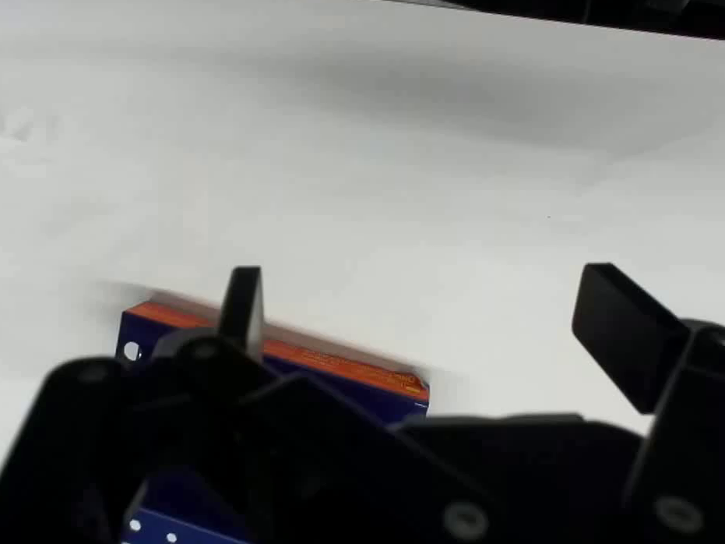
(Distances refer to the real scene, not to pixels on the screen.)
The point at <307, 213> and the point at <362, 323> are 7.3 cm apart.
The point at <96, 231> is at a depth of 37.0 cm.
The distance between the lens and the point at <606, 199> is 31.3 cm.
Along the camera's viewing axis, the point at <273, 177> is 34.6 cm out.
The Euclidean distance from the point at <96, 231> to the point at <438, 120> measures 23.1 cm.
